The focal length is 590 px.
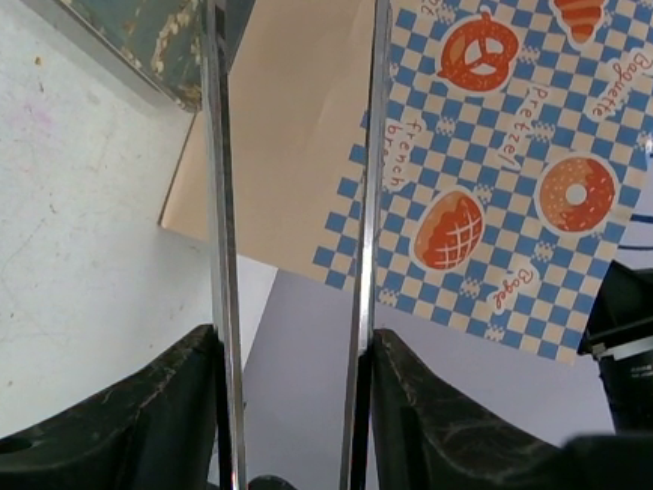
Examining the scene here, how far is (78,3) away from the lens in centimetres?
23.7

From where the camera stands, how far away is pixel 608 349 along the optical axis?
430 mm

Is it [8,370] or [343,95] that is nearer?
[8,370]

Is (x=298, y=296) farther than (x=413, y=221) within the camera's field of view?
Yes

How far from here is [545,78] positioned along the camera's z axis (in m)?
0.375

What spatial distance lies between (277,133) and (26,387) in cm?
21.0

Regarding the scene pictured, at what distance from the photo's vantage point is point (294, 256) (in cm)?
38.0

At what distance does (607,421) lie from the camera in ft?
2.634

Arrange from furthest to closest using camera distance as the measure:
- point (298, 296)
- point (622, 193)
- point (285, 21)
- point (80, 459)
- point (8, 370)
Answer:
point (298, 296), point (285, 21), point (622, 193), point (8, 370), point (80, 459)

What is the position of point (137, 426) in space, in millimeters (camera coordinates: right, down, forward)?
(-28, 27, 85)

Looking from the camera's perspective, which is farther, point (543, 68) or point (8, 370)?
point (543, 68)

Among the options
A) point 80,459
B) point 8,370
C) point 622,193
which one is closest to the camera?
point 80,459

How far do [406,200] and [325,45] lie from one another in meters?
0.113

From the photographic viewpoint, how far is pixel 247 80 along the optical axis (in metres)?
0.387

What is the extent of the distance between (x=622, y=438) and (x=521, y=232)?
13.78 inches

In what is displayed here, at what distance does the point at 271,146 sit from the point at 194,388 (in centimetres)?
27.9

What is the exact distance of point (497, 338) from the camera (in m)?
0.371

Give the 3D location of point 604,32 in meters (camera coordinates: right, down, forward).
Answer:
(0.173, -0.133, 0.375)

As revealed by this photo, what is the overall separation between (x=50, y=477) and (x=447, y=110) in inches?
14.20

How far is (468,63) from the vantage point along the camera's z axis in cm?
38.5

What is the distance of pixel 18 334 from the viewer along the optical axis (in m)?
0.272

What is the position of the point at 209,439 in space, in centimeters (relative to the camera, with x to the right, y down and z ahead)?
(-2.8, 4.7, 13.9)

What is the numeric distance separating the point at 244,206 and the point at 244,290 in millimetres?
295
